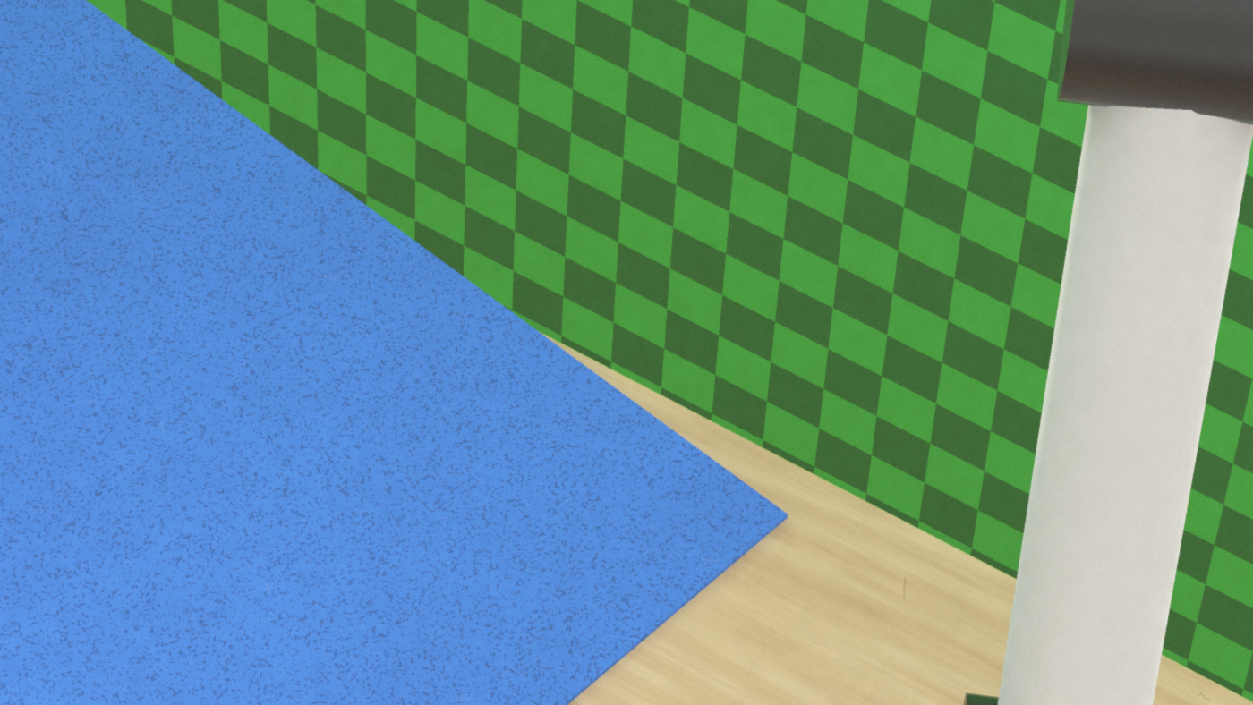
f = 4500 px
Which is further into the scene, the point at 1086,22 or the point at 955,8? Answer: the point at 955,8
Estimate the real-world distance between the point at 763,5 and the point at 993,560. Report lengths in m. Answer: 0.38 metres
Does the point at 763,5 or the point at 967,696 sit farther from the camera? Answer: the point at 763,5
What depth does the camera see the point at 993,560 at, in m? Answer: 2.52 metres
At what distance from the camera does the point at 1111,650 appear, in m? Answer: 1.61 metres
What distance is the point at 1007,565 from the camera at, in m? Answer: 2.52 metres
From the point at 955,8, how far is the point at 1007,565, in m? Answer: 0.40 metres
